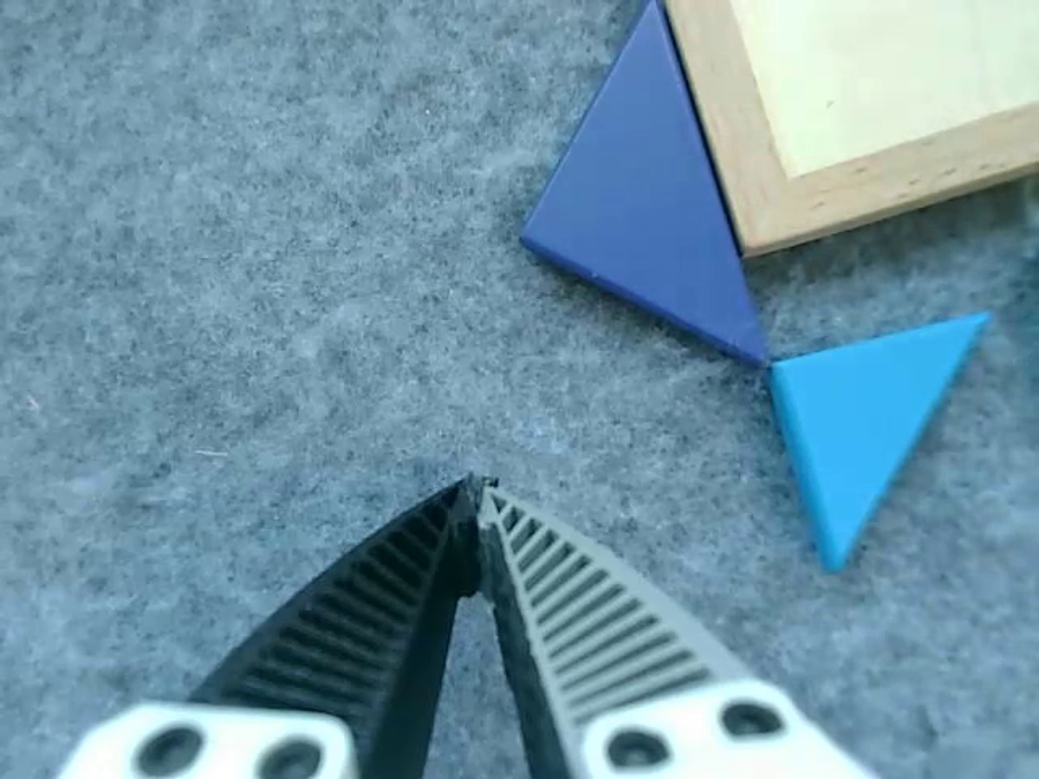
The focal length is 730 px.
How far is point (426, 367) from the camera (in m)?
0.14
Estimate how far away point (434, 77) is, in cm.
13.9
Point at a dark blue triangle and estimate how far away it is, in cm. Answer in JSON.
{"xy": [650, 213], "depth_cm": 12.2}
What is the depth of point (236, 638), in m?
0.14
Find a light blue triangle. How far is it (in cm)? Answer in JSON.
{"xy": [861, 414], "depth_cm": 11.4}
